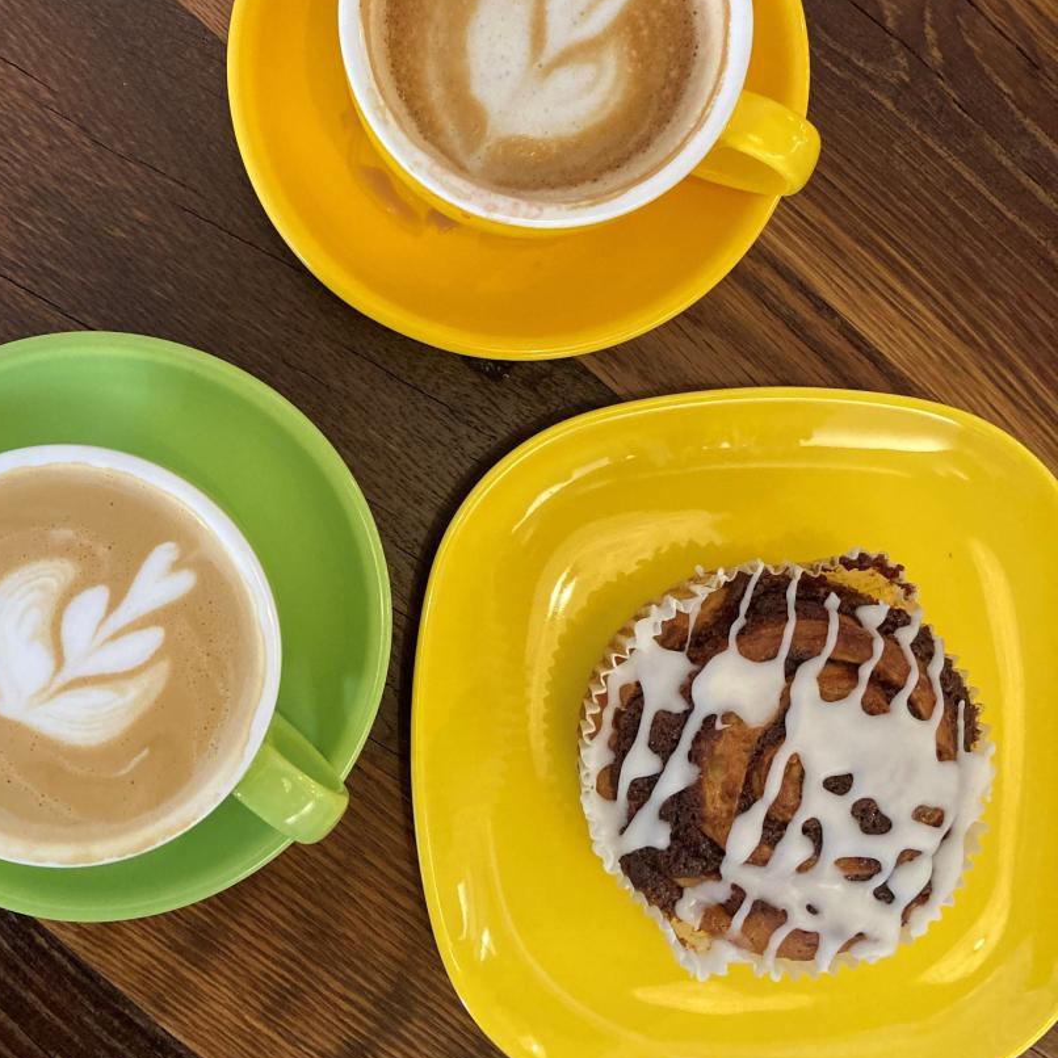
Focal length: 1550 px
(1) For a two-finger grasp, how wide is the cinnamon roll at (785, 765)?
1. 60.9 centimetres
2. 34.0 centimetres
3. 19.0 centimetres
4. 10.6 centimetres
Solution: 4.
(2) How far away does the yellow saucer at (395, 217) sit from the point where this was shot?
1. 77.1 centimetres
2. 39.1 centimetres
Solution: 2.
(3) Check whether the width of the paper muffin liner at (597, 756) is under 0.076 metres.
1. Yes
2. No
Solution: 2.
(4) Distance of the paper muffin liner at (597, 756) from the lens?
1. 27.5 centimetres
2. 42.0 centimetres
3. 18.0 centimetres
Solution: 2.
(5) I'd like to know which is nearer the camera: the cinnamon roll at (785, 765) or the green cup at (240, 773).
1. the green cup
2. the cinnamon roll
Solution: 1.
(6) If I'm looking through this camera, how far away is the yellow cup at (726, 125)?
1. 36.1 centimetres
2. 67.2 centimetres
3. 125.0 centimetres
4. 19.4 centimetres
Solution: 1.
